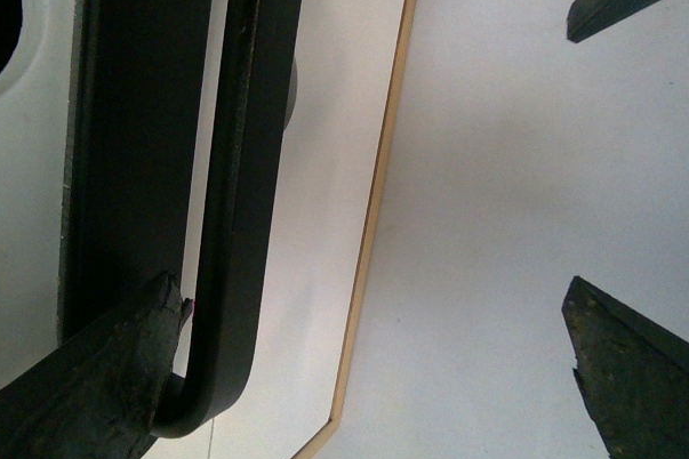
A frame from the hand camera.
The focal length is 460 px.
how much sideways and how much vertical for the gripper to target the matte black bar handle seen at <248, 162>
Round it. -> 2 cm to the left and 4 cm up
